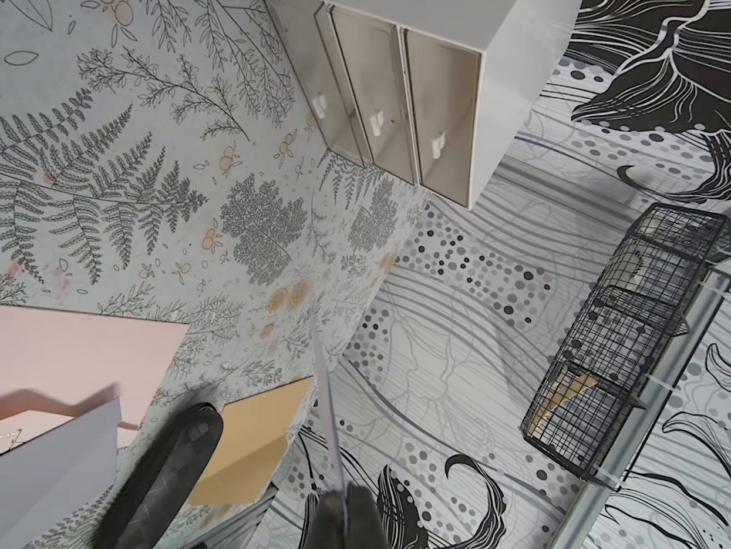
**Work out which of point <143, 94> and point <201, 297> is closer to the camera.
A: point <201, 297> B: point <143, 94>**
B: point <143, 94>

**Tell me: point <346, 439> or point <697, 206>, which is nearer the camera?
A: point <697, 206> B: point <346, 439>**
A: point <697, 206>

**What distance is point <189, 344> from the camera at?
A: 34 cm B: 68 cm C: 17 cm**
A: 34 cm

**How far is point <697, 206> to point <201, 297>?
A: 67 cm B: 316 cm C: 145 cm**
A: 67 cm

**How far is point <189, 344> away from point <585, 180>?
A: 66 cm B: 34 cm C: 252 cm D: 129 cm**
A: 66 cm

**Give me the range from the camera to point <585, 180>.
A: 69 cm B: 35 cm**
A: 69 cm

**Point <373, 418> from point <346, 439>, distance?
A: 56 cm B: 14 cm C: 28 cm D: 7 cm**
D: 7 cm

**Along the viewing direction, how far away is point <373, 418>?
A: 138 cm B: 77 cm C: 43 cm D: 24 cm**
B: 77 cm

